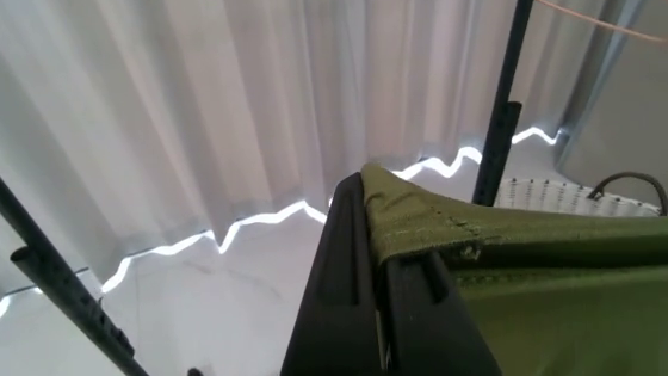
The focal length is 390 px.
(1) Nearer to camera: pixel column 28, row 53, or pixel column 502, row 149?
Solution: Pixel column 502, row 149, it seems.
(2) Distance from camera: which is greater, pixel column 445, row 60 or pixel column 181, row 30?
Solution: pixel column 445, row 60
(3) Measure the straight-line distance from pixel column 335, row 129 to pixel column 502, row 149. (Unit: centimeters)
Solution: Roughly 75.5 cm.
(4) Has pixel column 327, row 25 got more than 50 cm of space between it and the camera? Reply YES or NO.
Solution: YES.
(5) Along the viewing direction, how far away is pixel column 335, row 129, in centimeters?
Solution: I'd estimate 137.4 cm.
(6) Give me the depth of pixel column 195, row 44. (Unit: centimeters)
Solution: Approximately 107.6 cm.
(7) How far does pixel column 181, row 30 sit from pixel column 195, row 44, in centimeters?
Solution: Close to 4.9 cm.
